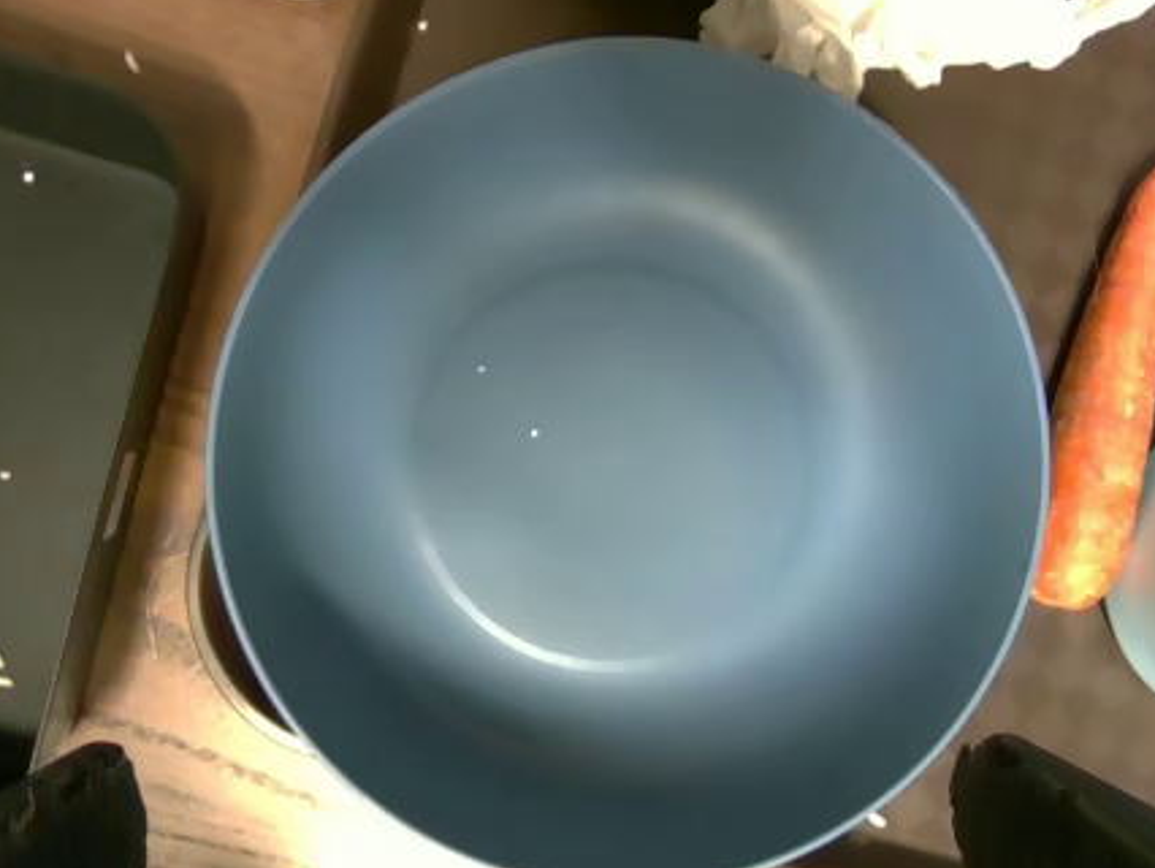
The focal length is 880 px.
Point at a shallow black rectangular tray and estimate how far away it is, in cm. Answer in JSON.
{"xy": [50, 286], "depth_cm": 23.8}
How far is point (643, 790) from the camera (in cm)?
23.7
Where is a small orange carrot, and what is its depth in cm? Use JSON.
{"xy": [1102, 381], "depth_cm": 24.5}
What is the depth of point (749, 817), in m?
0.224
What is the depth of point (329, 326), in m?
0.224
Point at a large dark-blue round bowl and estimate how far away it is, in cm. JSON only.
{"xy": [616, 451], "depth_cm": 25.3}
